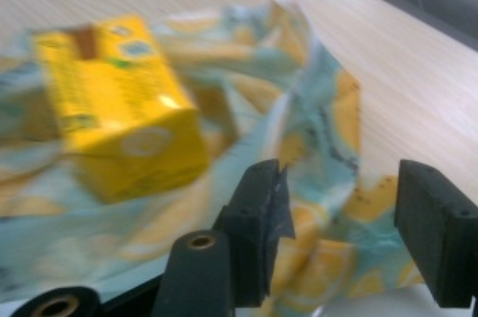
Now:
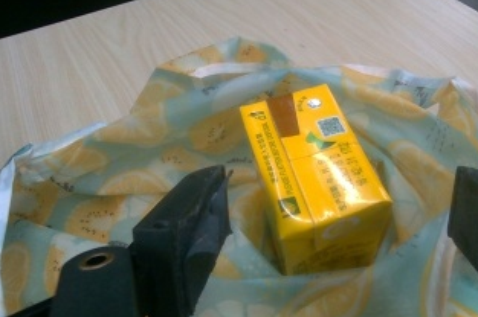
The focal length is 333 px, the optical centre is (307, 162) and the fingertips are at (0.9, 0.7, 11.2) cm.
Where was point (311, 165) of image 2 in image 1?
[106, 83]
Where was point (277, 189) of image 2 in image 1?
[63, 107]
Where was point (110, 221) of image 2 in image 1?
out of view
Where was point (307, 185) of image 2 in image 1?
[100, 101]
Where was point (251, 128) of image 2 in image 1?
[38, 55]
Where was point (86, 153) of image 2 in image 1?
out of view
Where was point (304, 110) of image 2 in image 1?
[106, 36]
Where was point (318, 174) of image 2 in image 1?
[113, 90]
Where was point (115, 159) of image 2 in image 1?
out of view
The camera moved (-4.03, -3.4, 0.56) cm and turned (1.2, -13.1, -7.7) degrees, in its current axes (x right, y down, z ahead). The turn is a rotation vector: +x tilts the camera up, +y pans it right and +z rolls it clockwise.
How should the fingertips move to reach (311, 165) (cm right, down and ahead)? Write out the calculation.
Same point in image 1: (106, 83)
Lens distortion: small
Corrected for the turn = (106, 83) rotated by (-1.2, 13.1, 7.7) degrees = (209, 79)
Shift in x = 209 - 311 = -102 px
Pixels from centre = 209 - 307 = -98 px
Depth = (focal length · move right - pixels from centre · move ahead) / shift = (333 · (-4.03) - (-98) · 0.56) / (-102) = (-1341.99 - (-54.88)) / (-102) = -1287.11 / (-102) = 12.6 cm
Right of the camera = (x - centre x) · depth / focal length = (311 - 307) · 12.6 / 333 = 0.2 cm
Down from the camera = (y - centre y) · depth / focal length = (165 - 162) · 12.6 / 333 = 0.1 cm
Offset = (right, down, depth) - fingertips = (0.2, 0.1, 12.6) - (0.9, 0.7, 11.2) = (-0.7, -0.6, 1.4) cm
Would the fingertips close on that exact spot? maybe
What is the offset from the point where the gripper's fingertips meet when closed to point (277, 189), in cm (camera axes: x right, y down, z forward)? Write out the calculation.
Same point in image 1: (63, 107)
Lens distortion: small
Corrected for the turn = (63, 107) rotated by (-1.2, 13.1, 7.7) degrees = (173, 97)
Shift in x = 173 - 277 = -104 px
Pixels from centre = 173 - 307 = -134 px
Depth = (focal length · move right - pixels from centre · move ahead) / shift = (333 · (-4.03) - (-134) · 0.56) / (-104) = (-1341.99 - (-75.04)) / (-104) = -1266.95 / (-104) = 12.2 cm
Right of the camera = (x - centre x) · depth / focal length = (277 - 307) · 12.2 / 333 = -1.1 cm
Down from the camera = (y - centre y) · depth / focal length = (189 - 162) · 12.2 / 333 = 1.0 cm
Offset = (right, down, depth) - fingertips = (-1.1, 1.0, 12.2) - (0.9, 0.7, 11.2) = (-2.0, 0.3, 1.0) cm
Would the fingertips close on that exact spot? maybe
